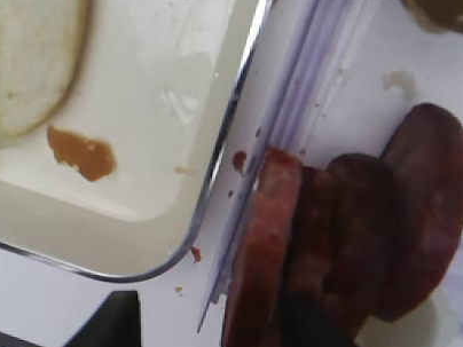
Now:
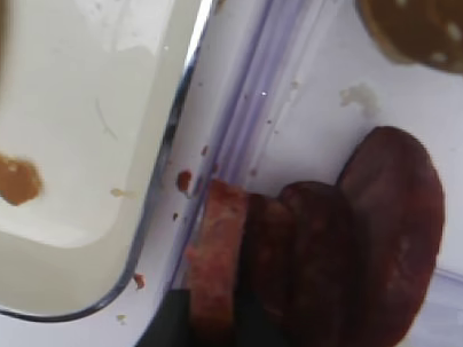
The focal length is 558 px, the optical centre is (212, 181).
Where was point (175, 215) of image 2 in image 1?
[231, 193]
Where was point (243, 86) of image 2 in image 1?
[294, 73]
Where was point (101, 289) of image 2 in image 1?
[166, 254]
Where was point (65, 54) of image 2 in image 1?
[141, 46]
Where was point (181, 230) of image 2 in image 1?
[236, 207]
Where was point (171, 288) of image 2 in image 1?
[225, 260]
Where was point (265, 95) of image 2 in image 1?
[313, 81]
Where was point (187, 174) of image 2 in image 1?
[242, 154]
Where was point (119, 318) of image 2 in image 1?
[178, 290]
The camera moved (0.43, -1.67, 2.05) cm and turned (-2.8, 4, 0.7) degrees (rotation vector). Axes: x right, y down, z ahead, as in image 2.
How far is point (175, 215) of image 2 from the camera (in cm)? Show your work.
In image 1: (231, 193)
Lens distortion: small
With the camera's turn undone = (231, 193) rotated by (2.8, -4, -0.7) degrees = (192, 166)
Disparity in y = 166 - 215 = -49 px
Pixels from centre = 166 - 181 = -15 px
Depth = (focal length · move down - pixels from centre · move ahead) / disparity = (558 · (-1.67) - (-15) · 2.05) / (-49) = (-931.86 - (-30.75)) / (-49) = -901.11 / (-49) = 18.4 cm
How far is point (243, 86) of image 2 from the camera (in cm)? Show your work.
In image 1: (294, 73)
Lens distortion: small
With the camera's turn undone = (294, 73) rotated by (2.8, -4, -0.7) degrees = (254, 45)
Disparity in y = 45 - 86 = -41 px
Pixels from centre = 45 - 181 = -136 px
Depth = (focal length · move down - pixels from centre · move ahead) / disparity = (558 · (-1.67) - (-136) · 2.05) / (-41) = (-931.86 - (-278.8)) / (-41) = -653.06 / (-41) = 15.9 cm
